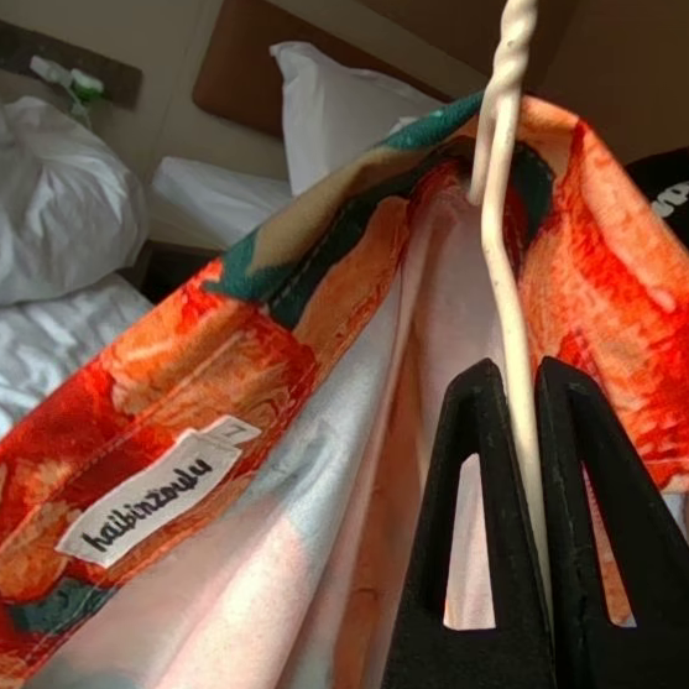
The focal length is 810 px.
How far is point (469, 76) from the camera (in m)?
2.674
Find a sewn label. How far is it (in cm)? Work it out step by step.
Position in the image: (160, 494)
Endpoints: (77, 556), (247, 424)
Apparent size = √((247 − 77)² + (556 − 424)²) = 215 px
Actual size ≈ 4.6 cm
Distance from the camera = focal length × actual size ÷ apparent size = 810 × 4.6 ÷ 215 = 17.3 cm
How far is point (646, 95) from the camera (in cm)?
291.2
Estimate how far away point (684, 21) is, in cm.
280.5
